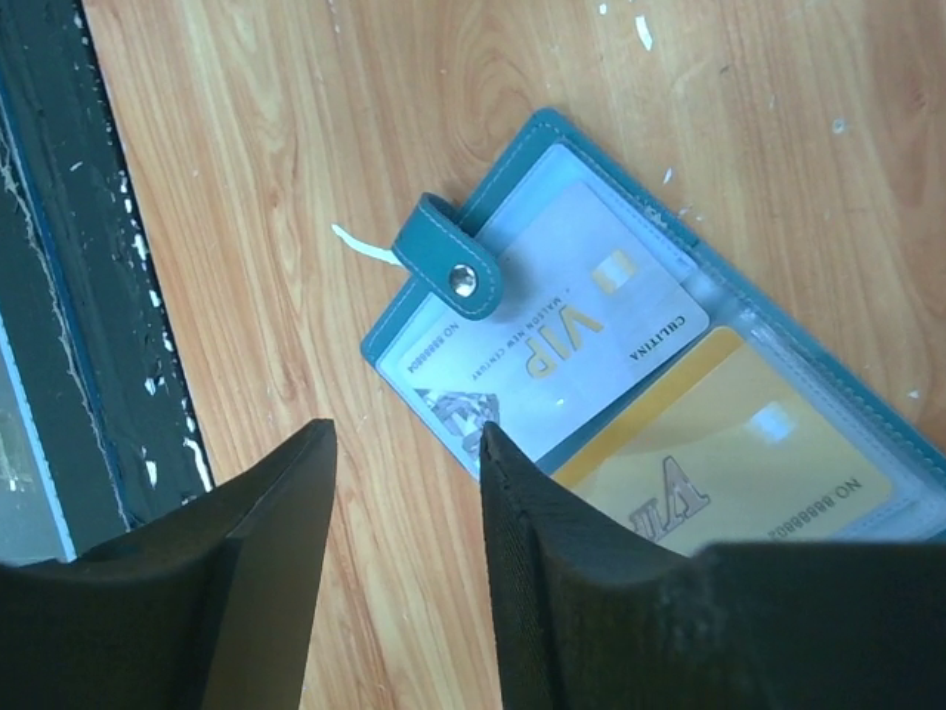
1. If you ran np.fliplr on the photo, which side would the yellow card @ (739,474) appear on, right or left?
left
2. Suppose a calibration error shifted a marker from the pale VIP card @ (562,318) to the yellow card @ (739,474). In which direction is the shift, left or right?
right
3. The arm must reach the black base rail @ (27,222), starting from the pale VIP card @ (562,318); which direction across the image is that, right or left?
left
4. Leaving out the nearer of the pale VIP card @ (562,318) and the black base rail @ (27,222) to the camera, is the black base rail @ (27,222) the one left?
yes
